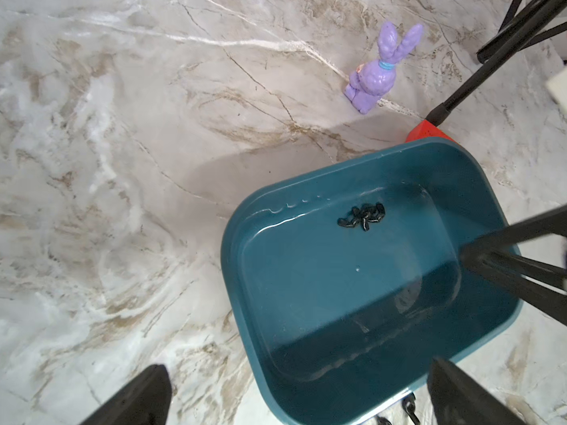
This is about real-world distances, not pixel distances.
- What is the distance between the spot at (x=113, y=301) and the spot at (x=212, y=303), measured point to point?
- Somewhere around 75 mm.
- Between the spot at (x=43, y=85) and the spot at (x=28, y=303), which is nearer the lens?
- Should be the spot at (x=28, y=303).
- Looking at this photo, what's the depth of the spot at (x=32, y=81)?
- Roughly 248 mm.
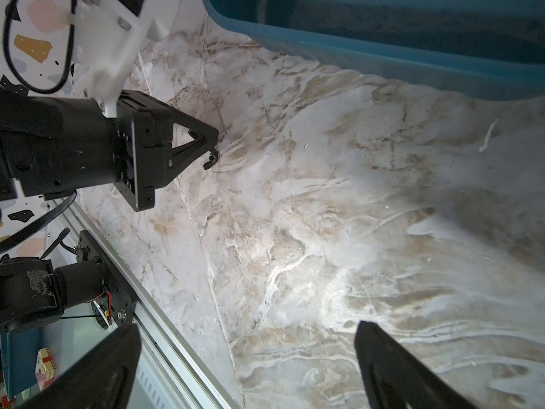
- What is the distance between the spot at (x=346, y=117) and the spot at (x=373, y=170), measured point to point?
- Somewhere around 42 mm.
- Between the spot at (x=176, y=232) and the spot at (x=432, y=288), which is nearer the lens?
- Should be the spot at (x=432, y=288).
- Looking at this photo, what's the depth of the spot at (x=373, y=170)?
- Roughly 175 mm.
